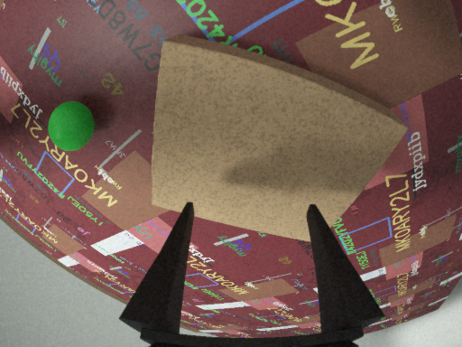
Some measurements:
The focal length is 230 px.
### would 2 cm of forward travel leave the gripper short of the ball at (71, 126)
yep

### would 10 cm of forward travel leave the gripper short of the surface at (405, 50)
nope

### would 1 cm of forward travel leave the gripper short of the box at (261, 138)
yep

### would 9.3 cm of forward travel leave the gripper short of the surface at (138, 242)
nope

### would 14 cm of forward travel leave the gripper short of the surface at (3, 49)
nope

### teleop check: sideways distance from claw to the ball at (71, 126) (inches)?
5.4 in to the left

